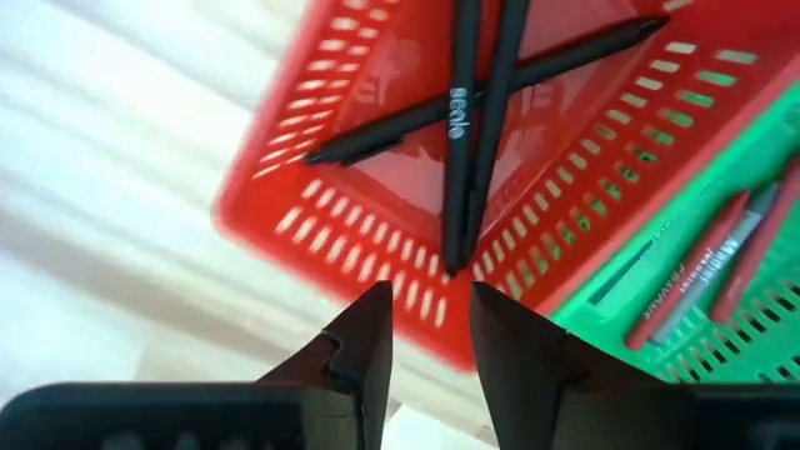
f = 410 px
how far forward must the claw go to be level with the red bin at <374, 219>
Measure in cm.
7.5 cm
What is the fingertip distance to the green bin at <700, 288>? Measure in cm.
15.2 cm
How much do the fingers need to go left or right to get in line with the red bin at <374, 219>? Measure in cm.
2.1 cm left
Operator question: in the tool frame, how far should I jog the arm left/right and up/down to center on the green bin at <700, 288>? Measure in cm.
13.1 cm right and 3.6 cm down
